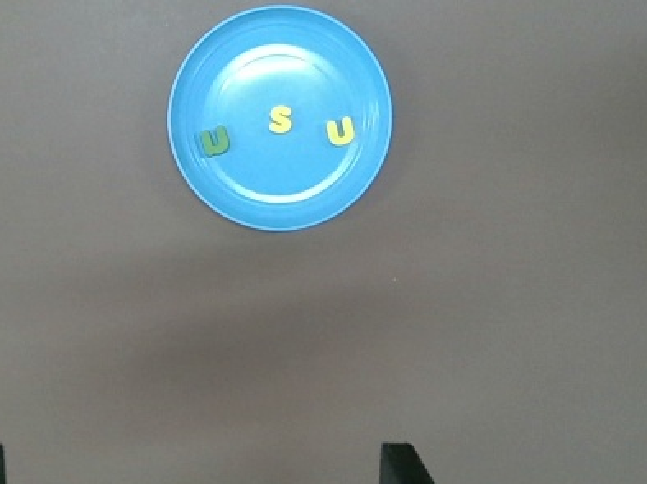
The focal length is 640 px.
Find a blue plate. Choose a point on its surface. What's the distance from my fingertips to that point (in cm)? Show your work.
Where the fingertips would meet: at (195, 457), depth ≈ 16.4 cm
Blue plate: at (279, 107), depth ≈ 57.7 cm
Ahead = object depth - fingertip depth = 57.7 - 16.4 = 41.3 cm
Right of the fingertips ≈ 5.1 cm
Down from the fingertips ≈ -16.2 cm
Total distance = √(ahead² + right² + down²) = √(41.3² + 5.1² + (-16.2)²) = 44.7 cm
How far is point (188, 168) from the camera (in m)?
0.57
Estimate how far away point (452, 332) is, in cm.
62.1
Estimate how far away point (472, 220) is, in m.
0.60
